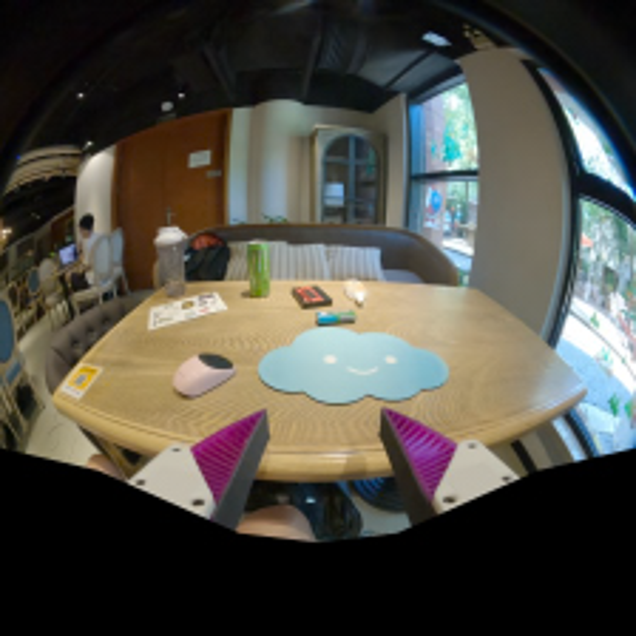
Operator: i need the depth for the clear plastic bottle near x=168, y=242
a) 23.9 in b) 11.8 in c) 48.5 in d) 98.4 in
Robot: a
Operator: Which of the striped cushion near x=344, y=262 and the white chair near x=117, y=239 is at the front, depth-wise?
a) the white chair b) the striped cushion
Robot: b
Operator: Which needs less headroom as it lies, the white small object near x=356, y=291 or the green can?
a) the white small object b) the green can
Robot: a
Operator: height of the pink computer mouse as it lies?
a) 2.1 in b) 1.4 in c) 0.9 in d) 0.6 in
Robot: b
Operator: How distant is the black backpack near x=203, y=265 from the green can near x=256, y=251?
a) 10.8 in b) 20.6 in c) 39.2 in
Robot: c
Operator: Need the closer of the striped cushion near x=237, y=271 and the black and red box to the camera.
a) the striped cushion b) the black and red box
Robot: b
